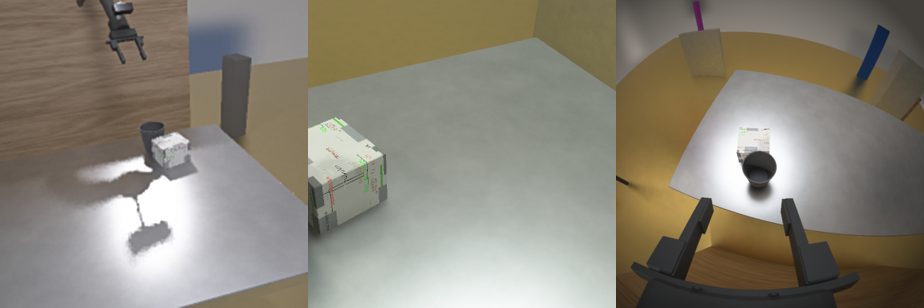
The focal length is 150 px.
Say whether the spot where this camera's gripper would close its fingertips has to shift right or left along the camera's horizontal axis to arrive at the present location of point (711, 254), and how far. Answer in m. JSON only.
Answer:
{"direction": "left", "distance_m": 0.349}

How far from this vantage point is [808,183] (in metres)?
0.41

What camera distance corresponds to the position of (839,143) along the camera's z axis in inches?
19.39

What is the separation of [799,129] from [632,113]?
2693mm

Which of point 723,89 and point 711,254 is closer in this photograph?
point 723,89

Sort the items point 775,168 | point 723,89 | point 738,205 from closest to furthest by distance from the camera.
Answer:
point 775,168 < point 738,205 < point 723,89

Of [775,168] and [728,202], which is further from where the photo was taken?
[728,202]

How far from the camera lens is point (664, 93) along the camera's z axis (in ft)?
6.02

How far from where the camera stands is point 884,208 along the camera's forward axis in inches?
15.41

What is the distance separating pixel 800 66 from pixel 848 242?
9.112 feet

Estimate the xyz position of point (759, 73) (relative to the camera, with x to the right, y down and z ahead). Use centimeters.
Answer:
(-4.1, -39.7, 65.2)

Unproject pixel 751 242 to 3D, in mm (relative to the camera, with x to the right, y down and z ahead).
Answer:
(-134, 744, 1068)

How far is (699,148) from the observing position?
1.429ft

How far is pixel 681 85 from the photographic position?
6.320 feet

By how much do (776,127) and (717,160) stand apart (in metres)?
0.23

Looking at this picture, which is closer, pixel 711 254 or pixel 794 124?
pixel 794 124

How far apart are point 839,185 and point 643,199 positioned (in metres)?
1.72

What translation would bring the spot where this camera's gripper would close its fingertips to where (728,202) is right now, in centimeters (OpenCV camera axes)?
(-9.1, 8.4, 24.4)

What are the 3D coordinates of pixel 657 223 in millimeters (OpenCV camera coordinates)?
(-1070, 690, 1003)

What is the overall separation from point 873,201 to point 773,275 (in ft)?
2.35

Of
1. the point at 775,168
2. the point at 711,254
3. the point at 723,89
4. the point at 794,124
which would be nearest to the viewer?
the point at 775,168

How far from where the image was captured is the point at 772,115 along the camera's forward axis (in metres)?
0.52

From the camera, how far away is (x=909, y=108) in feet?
3.49

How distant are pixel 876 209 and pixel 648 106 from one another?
9.207 feet

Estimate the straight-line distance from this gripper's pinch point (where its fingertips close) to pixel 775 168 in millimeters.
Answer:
218

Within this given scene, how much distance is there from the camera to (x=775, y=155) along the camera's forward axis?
448 mm

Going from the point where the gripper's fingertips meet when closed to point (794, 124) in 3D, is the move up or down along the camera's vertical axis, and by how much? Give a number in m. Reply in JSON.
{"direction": "up", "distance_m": 0.153}
